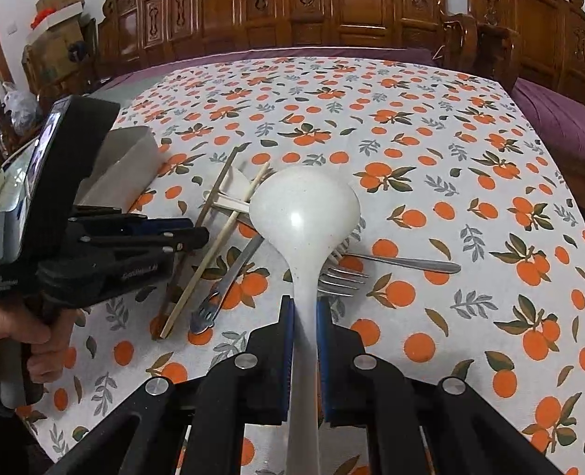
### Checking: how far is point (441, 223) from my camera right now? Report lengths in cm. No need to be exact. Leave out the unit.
23

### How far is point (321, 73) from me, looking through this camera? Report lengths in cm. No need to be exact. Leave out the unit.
49

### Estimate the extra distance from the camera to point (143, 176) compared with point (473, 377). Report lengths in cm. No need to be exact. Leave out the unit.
16

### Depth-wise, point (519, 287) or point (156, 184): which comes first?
point (519, 287)

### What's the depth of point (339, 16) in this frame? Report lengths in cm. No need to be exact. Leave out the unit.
95

